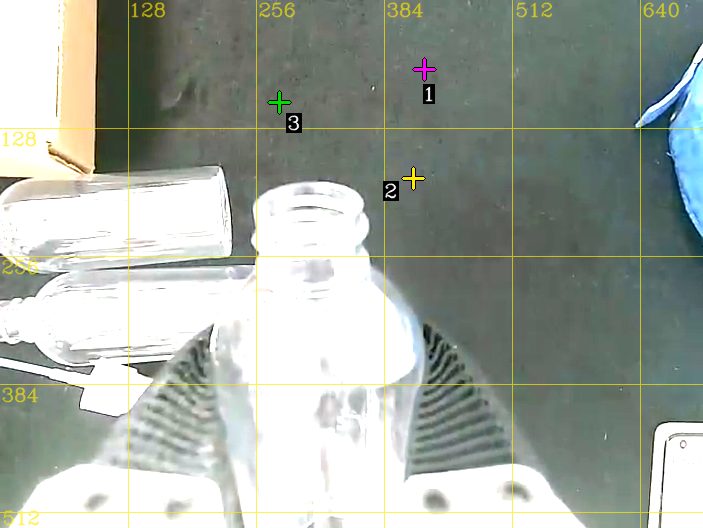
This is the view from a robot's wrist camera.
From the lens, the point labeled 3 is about 253 millimeters away.
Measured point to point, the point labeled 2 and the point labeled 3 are 79 millimeters apart.
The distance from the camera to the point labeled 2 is 264 millimeters.
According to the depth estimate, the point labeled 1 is 263 millimeters from the camera.
